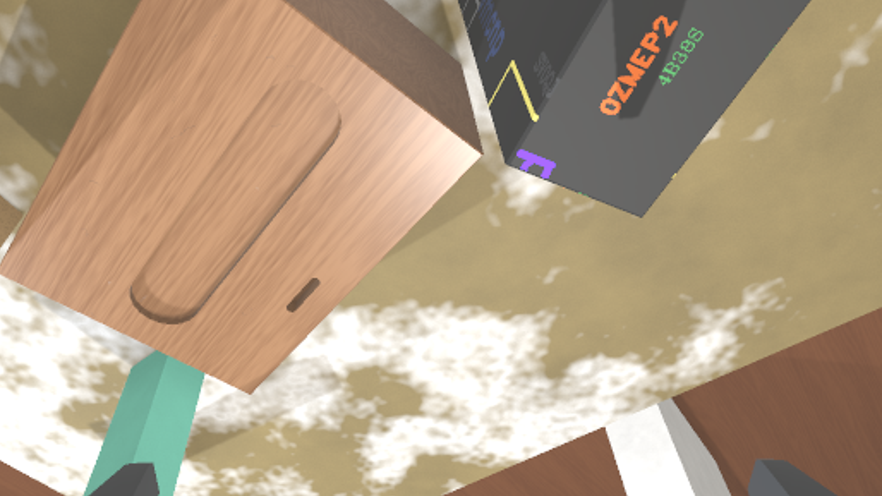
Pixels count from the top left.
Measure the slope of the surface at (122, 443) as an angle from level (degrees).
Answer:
90 deg
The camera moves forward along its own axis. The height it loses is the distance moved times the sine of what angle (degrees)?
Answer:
54 deg
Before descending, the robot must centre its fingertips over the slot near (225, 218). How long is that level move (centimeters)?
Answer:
7 centimeters
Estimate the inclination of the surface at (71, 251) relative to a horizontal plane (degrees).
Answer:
0 deg
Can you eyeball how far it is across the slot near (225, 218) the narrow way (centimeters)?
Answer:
3 centimeters
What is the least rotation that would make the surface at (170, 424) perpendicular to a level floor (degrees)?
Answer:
0 deg
